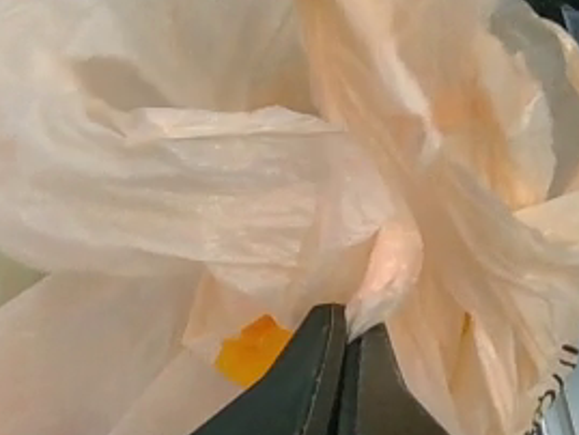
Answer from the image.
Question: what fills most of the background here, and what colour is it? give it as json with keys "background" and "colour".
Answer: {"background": "crumpled thin plastic", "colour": "pale peach"}

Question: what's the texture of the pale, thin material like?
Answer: it's wrinkled and creased, with lots of folds and a slight sheen.

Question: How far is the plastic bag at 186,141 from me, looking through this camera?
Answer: about 131mm

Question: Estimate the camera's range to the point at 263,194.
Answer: about 132mm

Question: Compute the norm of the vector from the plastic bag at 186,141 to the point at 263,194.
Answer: about 14mm

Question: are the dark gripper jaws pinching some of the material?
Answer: yes, the jaws have a twisted bit of it pinched at their tips.

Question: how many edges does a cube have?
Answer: a cube has 12 edges.

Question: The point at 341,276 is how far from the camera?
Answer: about 134mm

